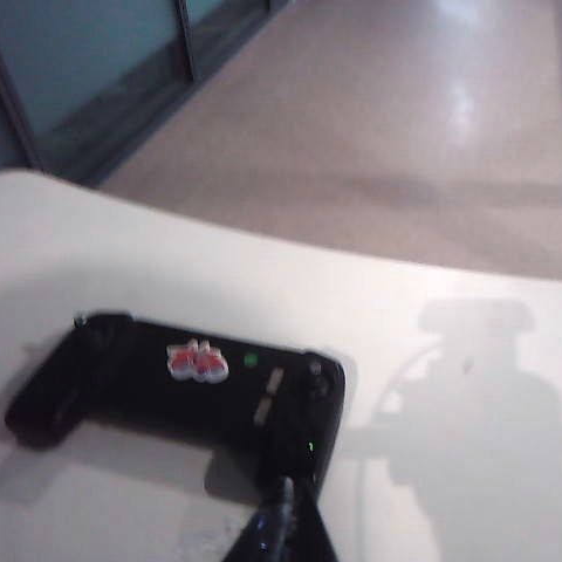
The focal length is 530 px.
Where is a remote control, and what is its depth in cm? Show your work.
Position in the image: (183, 379)
Endpoints: (36, 372), (336, 427)
Apparent size = √((336 − 36)² + (427 − 372)²) = 305 px
Actual size ≈ 20.6 cm
Distance = focal length × actual size / apparent size = 530 × 20.6 / 305 = 35.8 cm
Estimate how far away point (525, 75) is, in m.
2.263
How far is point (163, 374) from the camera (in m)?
0.386
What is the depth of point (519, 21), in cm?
269.6
